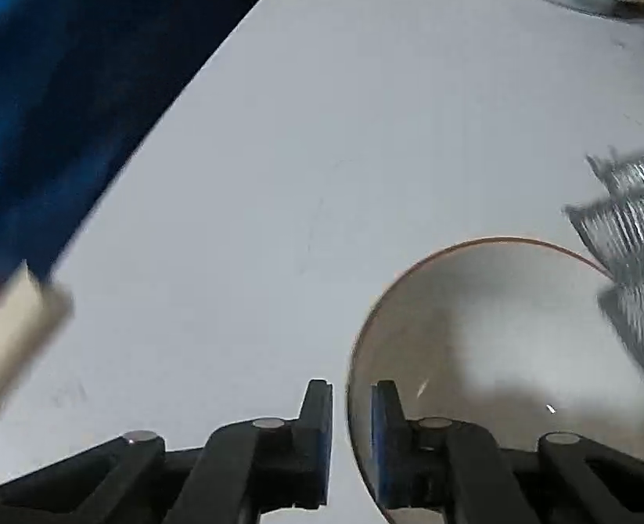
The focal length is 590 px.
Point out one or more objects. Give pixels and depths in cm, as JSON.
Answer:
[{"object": "white counter", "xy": [357, 106], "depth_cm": 30.0}, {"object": "bowl", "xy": [505, 358], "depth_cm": 18.6}]

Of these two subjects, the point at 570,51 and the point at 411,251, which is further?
the point at 570,51

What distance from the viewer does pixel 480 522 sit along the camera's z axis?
6.8cm

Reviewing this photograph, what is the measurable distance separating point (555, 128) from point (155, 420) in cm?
25.3

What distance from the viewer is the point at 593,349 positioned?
17.6cm

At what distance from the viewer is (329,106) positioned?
0.299 m

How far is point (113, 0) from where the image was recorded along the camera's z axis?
0.349m

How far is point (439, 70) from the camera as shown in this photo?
317 mm

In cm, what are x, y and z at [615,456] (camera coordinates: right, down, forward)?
(4.7, 3.2, 8.2)

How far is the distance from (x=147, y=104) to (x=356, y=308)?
271mm

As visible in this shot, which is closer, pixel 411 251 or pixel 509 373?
pixel 509 373

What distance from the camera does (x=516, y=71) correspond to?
321mm

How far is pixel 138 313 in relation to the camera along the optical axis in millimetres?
241

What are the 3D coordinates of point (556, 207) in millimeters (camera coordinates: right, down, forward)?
(118, -27, 276)

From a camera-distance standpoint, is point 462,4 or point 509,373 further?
point 462,4

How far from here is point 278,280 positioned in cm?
25.2

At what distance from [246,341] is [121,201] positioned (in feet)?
0.307

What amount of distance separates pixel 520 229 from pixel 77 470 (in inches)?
9.30
